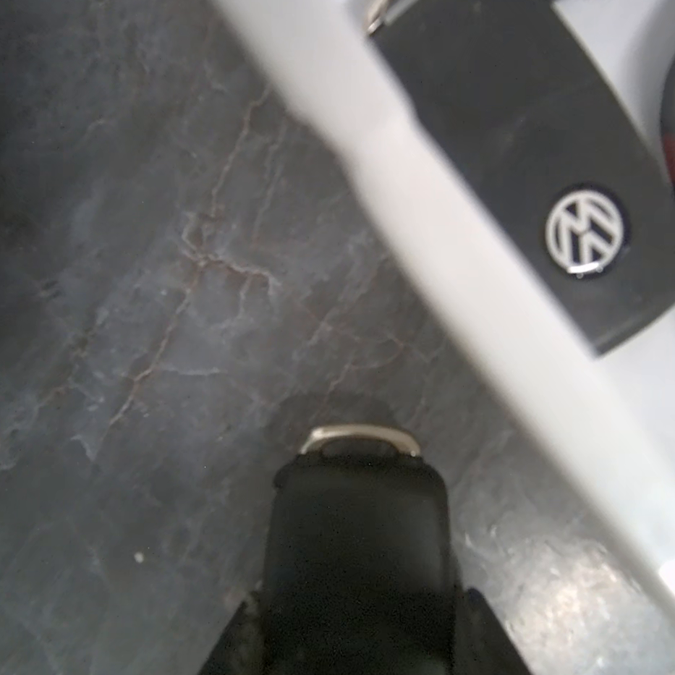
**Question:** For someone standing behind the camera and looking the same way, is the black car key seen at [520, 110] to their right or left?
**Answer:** Right

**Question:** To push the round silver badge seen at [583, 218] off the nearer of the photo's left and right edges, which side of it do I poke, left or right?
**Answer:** Left

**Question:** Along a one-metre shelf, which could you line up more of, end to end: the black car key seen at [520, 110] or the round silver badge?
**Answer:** The round silver badge

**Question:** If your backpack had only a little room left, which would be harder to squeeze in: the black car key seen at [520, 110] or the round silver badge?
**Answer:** The black car key

